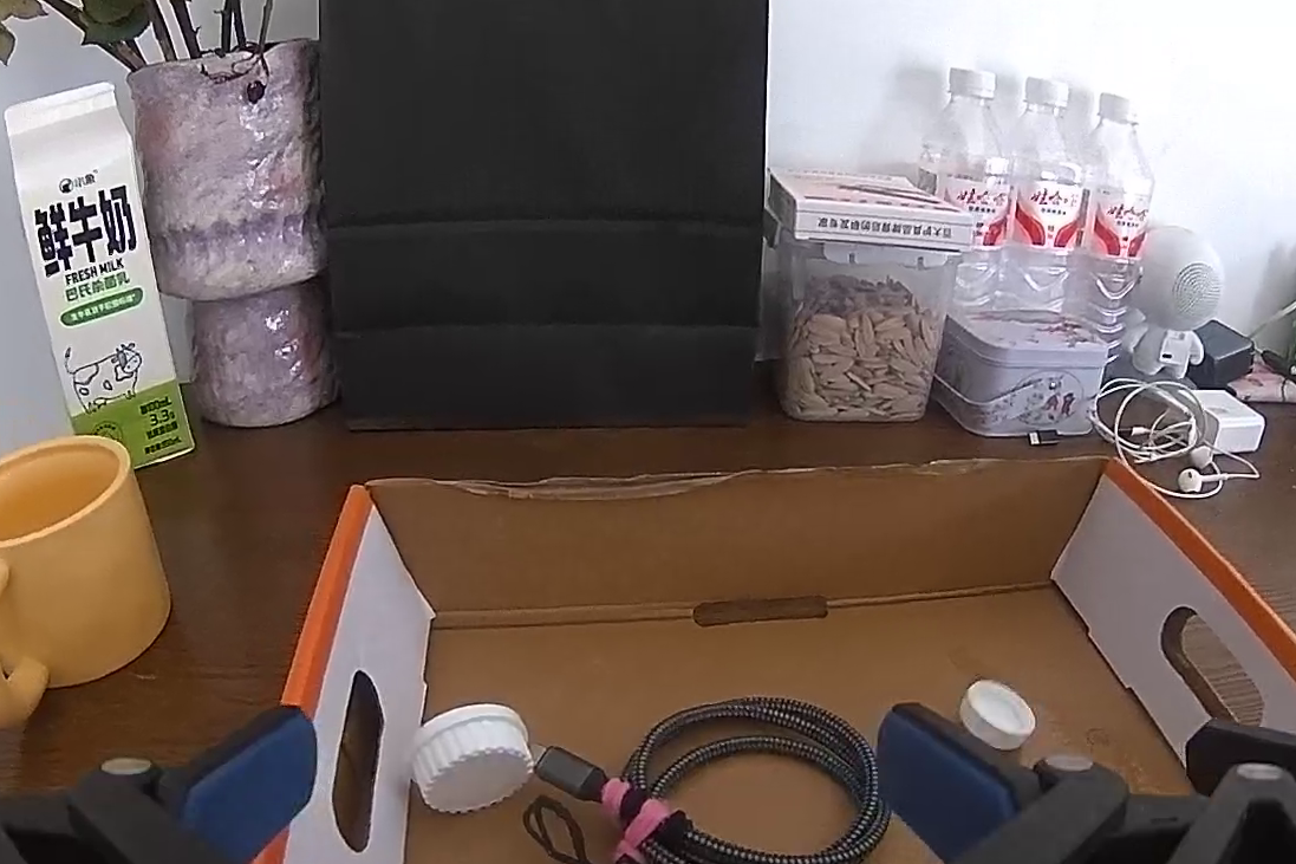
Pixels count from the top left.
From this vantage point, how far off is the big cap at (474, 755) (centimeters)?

26.0 cm or so.

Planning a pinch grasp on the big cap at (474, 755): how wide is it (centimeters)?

About 3.9 cm.

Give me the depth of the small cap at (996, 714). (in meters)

It's about 0.295 m away.

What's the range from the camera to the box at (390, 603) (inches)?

About 12.6 in.

